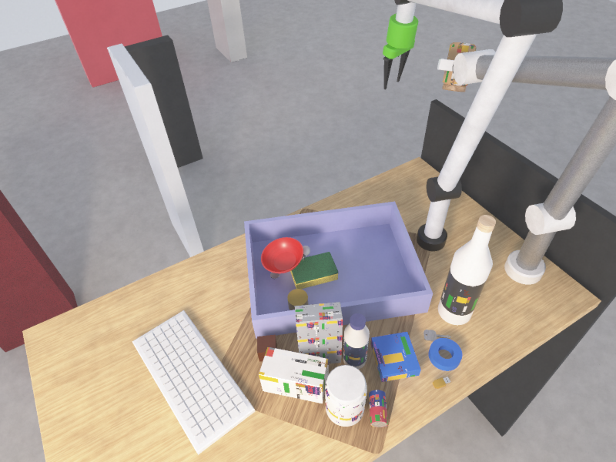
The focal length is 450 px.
The bottle at 467,275 is how far from the camera? In millimeters, please. Answer: approx. 900 mm
I'd like the distance from the camera to the keyboard at 193,380. In millimeters, please. Answer: approx. 943 mm
The point at 463,132 or the sponge at 315,271, farther from camera? Answer: the sponge at 315,271
I need the actual distance from the bottle at 467,275 to the sponge at 315,271, not the on-screen one. In millimeters, please. Answer: approx. 362 mm
The point at 333,189 or the point at 316,418, farther from camera? Answer: the point at 333,189
I'd like the distance from the camera to the point at 513,232. In millimeters, please. Answer: approx. 1212 mm
How far is it from the point at 81,351 over to the keyboard at 193,380? In millimeters, please. Answer: approx. 284 mm
camera to the point at 192,436 distance pls
In millimeters, please. Answer: approx. 869 mm
